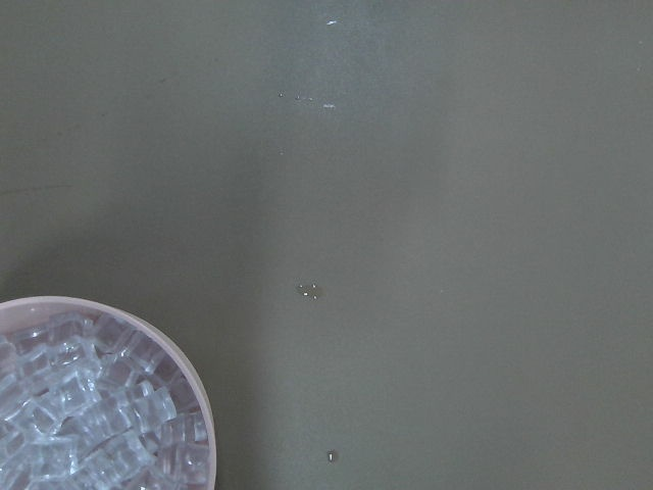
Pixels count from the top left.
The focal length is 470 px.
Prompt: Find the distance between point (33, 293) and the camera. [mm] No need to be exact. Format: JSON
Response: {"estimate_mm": 376}

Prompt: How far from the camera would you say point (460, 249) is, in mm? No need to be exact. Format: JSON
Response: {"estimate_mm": 394}

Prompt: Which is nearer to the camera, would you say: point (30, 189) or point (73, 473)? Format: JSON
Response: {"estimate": "point (73, 473)"}

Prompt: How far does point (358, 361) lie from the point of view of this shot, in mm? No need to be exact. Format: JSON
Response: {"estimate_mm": 386}

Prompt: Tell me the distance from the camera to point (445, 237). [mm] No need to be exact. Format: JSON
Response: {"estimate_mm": 394}

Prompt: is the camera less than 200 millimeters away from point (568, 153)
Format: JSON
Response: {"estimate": false}

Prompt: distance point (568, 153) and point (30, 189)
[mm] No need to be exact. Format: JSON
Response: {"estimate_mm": 447}

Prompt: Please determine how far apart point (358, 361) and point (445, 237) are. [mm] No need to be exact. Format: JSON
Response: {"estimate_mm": 126}

